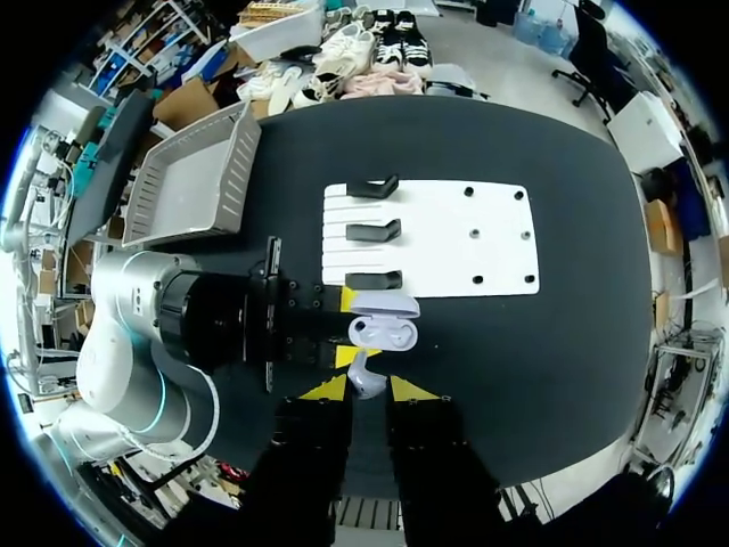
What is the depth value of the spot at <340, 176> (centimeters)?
about 32.8cm
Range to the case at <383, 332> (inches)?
about 6.7in
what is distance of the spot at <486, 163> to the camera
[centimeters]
about 30.1cm
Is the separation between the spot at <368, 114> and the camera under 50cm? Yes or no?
yes
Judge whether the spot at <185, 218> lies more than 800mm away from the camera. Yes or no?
no
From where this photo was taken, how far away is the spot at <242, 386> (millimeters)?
about 332mm
